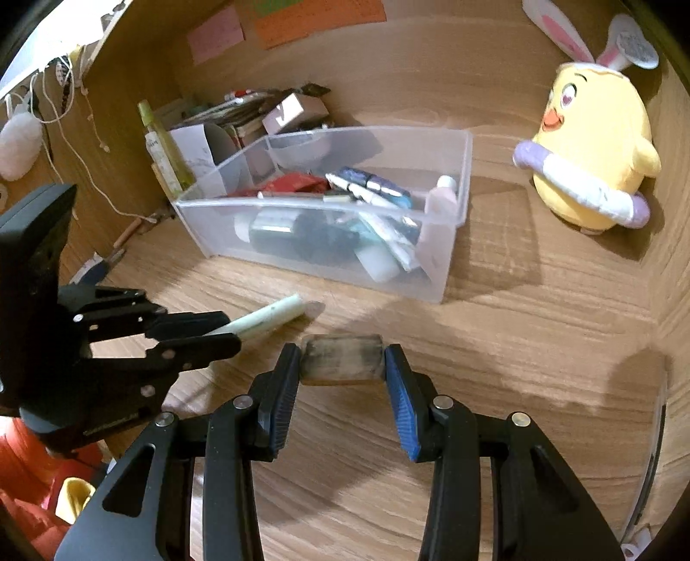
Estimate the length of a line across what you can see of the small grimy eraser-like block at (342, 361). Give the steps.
Actual size ≈ 2.5 cm
Endpoints: (342, 333), (343, 385)
Size in the image = √((343 − 342)² + (385 − 333)²) = 52 px
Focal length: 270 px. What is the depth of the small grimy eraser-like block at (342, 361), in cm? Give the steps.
Depth = focal length × actual size / size in the image = 270 × 2.5 / 52 = 13.0 cm
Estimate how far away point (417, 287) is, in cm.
17.5
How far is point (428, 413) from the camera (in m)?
0.07
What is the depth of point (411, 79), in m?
0.27
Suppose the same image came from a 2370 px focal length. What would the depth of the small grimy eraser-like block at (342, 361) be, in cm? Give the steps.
Depth = focal length × actual size / size in the image = 2370 × 2.5 / 52 = 113.9 cm
